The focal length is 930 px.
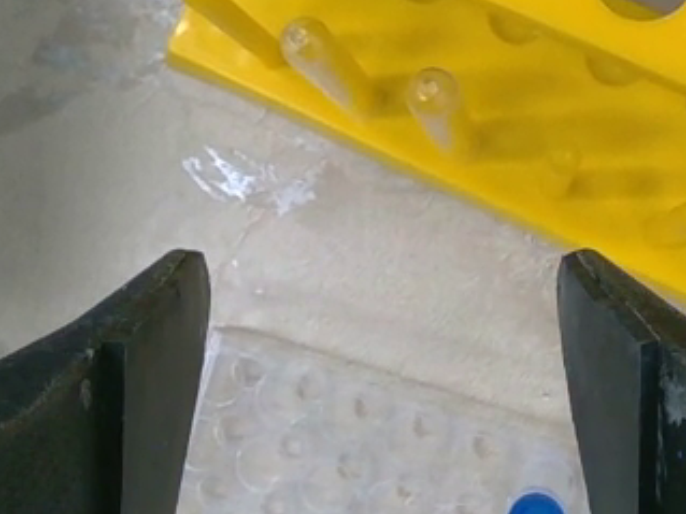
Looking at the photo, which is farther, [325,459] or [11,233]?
[11,233]

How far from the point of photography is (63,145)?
316mm

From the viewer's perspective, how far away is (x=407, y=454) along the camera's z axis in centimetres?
28.8

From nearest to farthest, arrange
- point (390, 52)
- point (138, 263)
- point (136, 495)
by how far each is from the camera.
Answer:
point (136, 495)
point (390, 52)
point (138, 263)

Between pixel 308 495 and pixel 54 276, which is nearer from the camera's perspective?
pixel 308 495

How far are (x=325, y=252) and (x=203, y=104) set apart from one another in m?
0.064

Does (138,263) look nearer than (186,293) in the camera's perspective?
No

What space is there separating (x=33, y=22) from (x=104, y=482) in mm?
258

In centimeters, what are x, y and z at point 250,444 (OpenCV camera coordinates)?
(-2.8, 5.8, 29.8)

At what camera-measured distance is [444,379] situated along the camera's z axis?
0.287m

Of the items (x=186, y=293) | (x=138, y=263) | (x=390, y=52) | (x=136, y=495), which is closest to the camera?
(x=136, y=495)

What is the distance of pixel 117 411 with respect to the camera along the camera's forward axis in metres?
0.103

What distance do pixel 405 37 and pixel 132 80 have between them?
0.314 ft

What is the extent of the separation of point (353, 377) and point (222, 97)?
0.328 feet

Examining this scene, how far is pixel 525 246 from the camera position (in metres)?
0.284

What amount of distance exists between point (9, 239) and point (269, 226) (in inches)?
3.57

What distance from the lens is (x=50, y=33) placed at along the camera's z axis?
0.319 m

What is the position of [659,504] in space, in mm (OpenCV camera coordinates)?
(33, 25, 97)

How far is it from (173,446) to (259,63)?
0.595ft

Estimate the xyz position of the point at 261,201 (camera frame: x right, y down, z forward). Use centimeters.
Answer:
(-2.6, -1.8, 30.1)

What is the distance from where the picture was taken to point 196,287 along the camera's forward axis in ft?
0.471

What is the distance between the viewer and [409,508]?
288 mm

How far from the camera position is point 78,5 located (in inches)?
12.49
